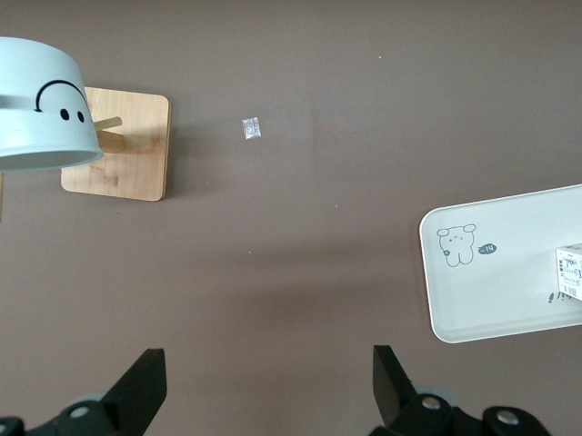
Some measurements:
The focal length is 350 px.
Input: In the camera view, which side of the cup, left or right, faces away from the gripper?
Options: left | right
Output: left
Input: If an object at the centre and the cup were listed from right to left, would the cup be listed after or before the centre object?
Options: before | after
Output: after
